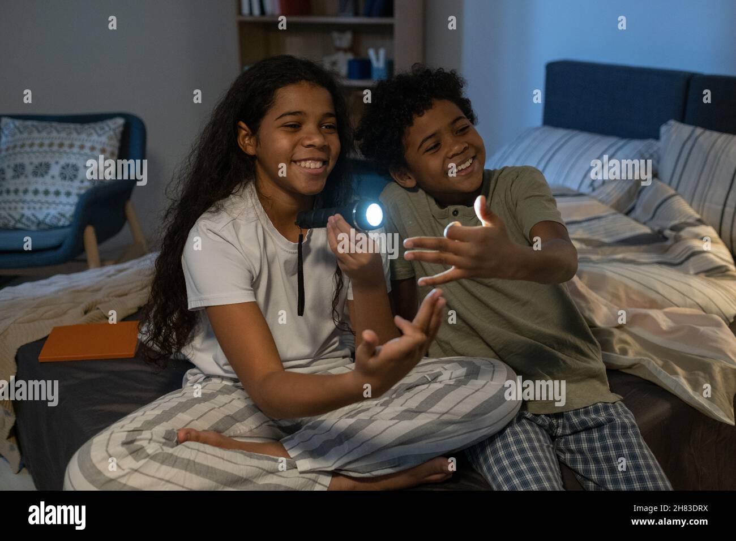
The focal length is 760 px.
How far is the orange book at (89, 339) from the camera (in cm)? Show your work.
Endpoints: (43, 344), (138, 339)
Actual size: about 20.5 cm
Size in the image = sqrt((138 - 43)^2 + (344 - 339)^2) = 95 px
Depth = focal length * actual size / size in the image = 760 * 20.5 / 95 = 164.0 cm
